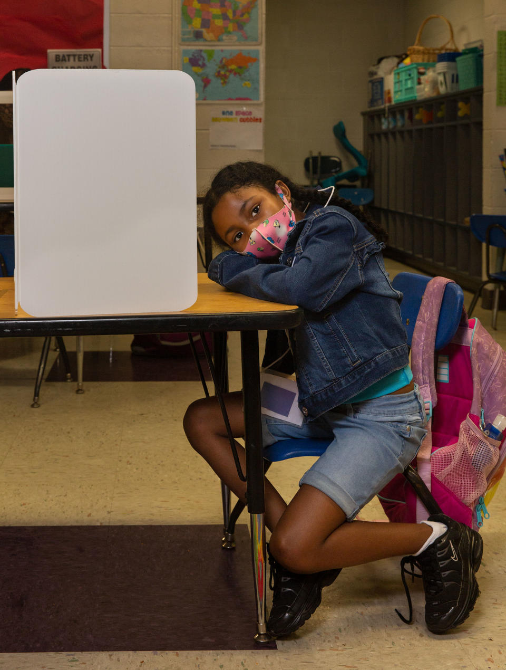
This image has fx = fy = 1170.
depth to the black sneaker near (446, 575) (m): 2.42
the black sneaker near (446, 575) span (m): 0.23
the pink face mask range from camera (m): 2.37
